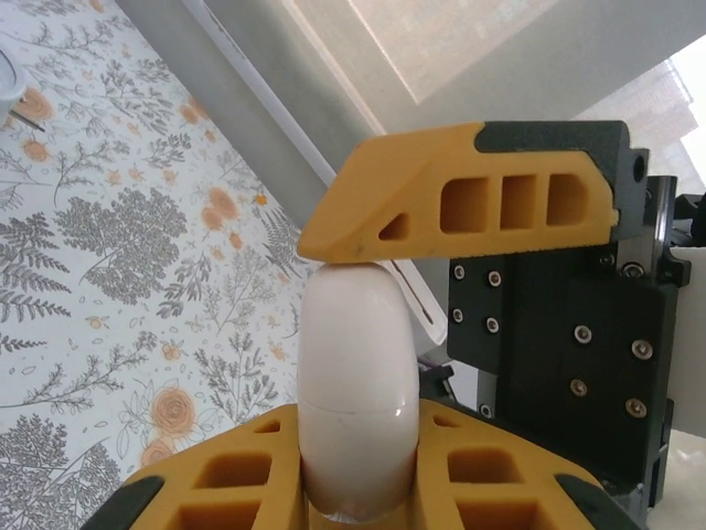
**what's the real distance point (699, 297) to the charging case near (359, 377)
No need to be exact.**
10 centimeters

**How much farther into the scene does point (567, 350) lie than point (455, 172)? No need to be exact.**
5 centimeters

**Which is more close to camera, point (350, 134) or the charging case near (359, 377)?**
the charging case near (359, 377)

